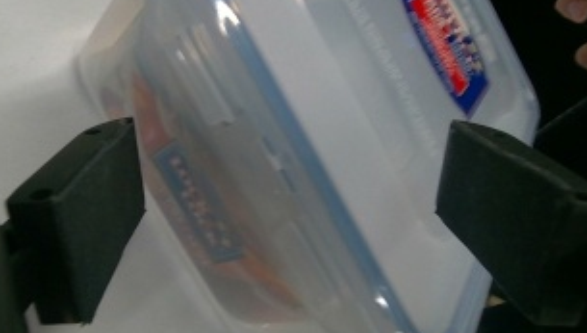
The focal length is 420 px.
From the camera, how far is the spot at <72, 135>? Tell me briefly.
About 116 millimeters.

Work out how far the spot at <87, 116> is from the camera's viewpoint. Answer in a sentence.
The camera is 121 millimeters from the spot at <87, 116>.

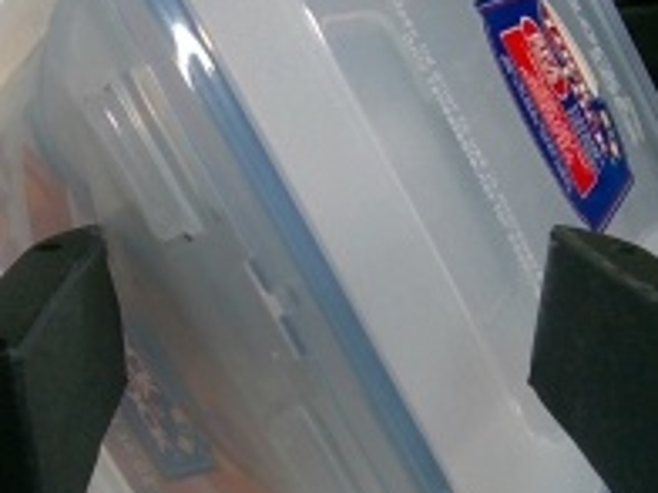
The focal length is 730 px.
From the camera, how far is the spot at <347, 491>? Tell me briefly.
About 90 millimeters.

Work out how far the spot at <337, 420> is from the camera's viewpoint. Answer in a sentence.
The camera is 87 millimeters from the spot at <337, 420>.

